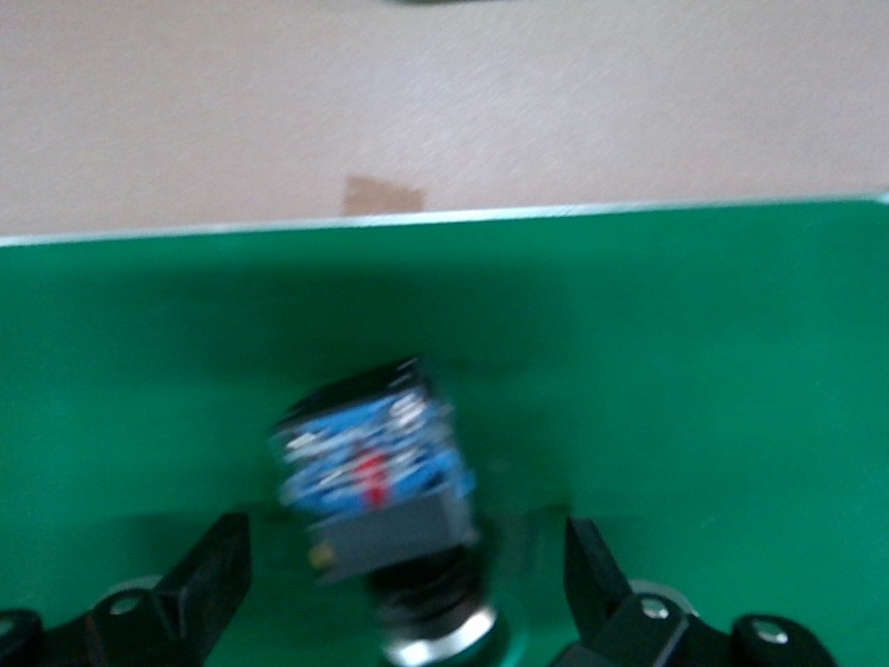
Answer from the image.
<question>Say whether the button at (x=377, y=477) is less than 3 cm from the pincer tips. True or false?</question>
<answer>false</answer>
